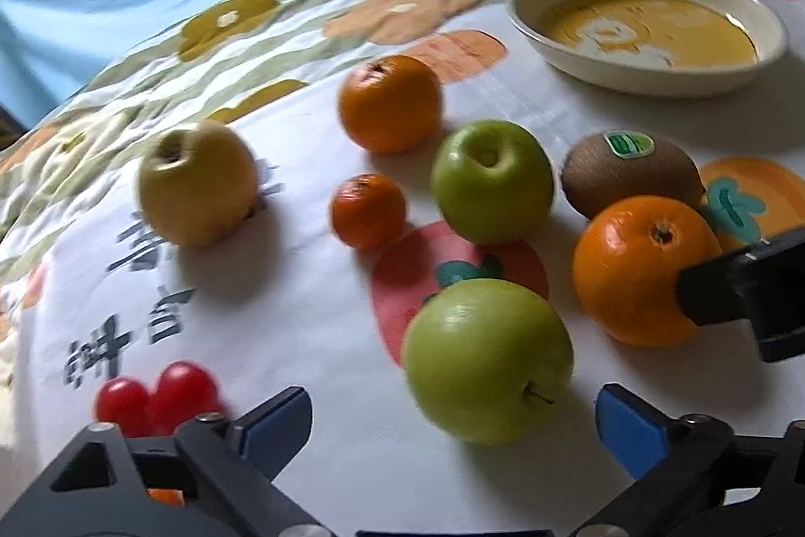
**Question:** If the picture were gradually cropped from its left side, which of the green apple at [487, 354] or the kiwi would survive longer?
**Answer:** the kiwi

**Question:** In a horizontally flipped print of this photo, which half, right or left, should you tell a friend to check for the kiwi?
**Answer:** left

